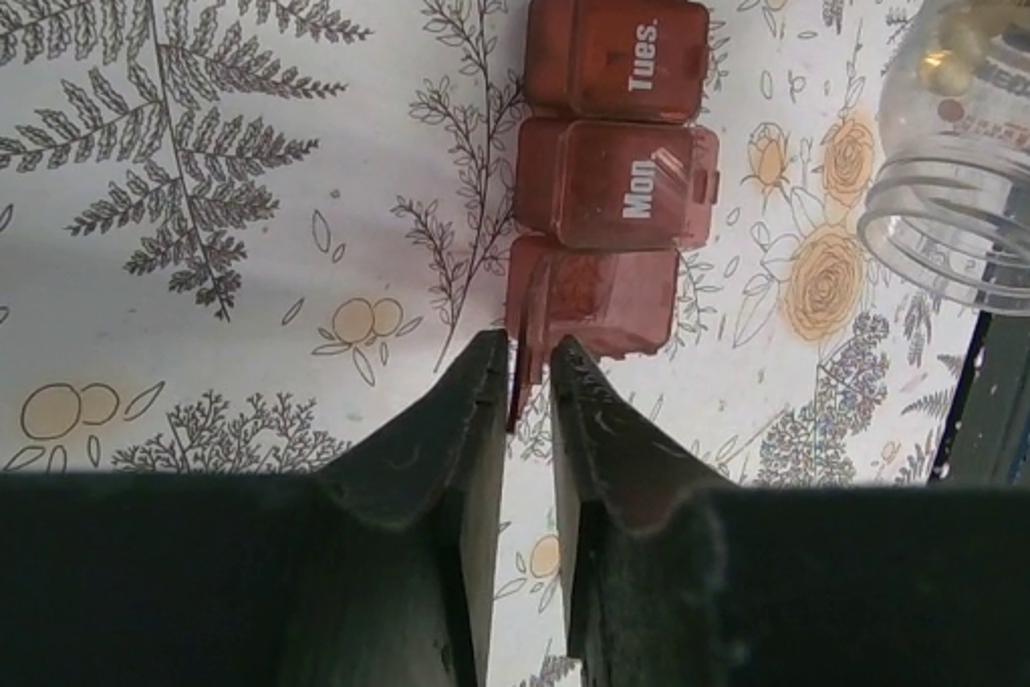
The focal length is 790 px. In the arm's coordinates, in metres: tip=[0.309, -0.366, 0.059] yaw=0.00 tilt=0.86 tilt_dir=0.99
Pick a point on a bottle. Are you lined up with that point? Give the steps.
Bottle: pixel (1028, 107)
Going straight down, the gripper lands at: (430, 305)
Offset right in the image ≈ 0.059 m
Offset up in the image ≈ 0.047 m
Image right, in the arm's axes = (cos(yaw), sin(yaw)) = (cos(0.00), sin(0.00)) = (1.000, 0.000)
Image up, in the arm's axes = (-sin(yaw), cos(yaw)) = (0.000, 1.000)
Move = offset right * image right + offset up * image up = 0.059 * (1.000, 0.000) + 0.047 * (0.000, 1.000) = (0.059, 0.047) m
Target = tip + move = (0.309, -0.366) + (0.059, 0.047) = (0.368, -0.319) m
Length of the move = sqrt(0.059^2 + 0.047^2) = 0.075 m
Lined up (within 0.02 m)? 0.075 >= 0.02, so no
